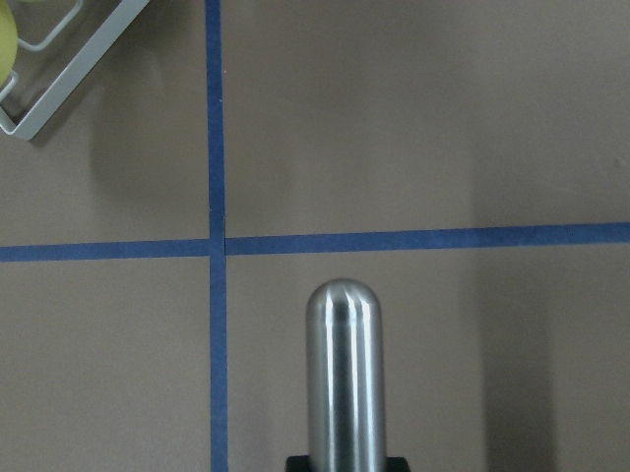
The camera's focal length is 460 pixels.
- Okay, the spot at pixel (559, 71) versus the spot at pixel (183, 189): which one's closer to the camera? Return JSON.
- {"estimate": "spot at pixel (559, 71)"}
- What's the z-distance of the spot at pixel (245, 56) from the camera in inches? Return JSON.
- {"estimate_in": 10.3}
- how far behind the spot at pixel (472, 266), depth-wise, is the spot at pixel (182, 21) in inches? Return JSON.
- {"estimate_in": 1.7}
